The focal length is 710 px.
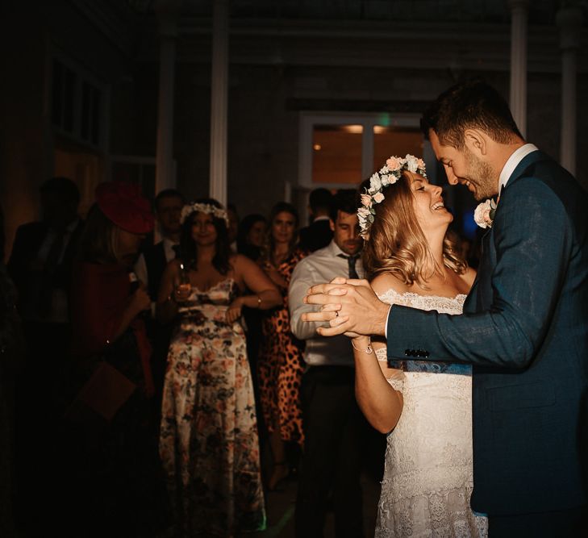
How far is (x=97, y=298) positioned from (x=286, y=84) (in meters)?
6.48

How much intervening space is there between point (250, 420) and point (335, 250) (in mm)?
1080

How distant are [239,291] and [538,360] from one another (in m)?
2.89

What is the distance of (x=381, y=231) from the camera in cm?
247

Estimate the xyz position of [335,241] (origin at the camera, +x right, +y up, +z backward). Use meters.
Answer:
(0.23, 0.15, -3.90)

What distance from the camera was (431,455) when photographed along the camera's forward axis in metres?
2.25

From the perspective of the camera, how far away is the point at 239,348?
4.07m

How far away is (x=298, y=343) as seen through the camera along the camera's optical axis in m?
4.91

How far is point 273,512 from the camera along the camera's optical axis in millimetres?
4438

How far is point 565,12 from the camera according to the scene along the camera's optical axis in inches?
287

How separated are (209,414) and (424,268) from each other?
6.54ft

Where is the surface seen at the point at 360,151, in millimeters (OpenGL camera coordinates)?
(918, 1635, -9891)

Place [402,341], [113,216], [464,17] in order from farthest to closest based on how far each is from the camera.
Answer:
[464,17], [113,216], [402,341]

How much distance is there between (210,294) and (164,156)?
4086 mm

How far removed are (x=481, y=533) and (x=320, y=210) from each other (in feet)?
10.8

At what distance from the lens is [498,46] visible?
9023mm

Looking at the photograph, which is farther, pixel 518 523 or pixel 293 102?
pixel 293 102

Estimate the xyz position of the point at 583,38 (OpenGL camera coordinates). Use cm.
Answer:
(356, 284, -876)

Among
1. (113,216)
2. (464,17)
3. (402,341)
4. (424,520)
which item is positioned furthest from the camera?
(464,17)

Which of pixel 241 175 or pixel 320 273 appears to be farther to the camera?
pixel 241 175

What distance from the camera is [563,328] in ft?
5.17

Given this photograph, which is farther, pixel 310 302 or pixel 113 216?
pixel 113 216

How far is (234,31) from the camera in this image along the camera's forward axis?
28.8ft
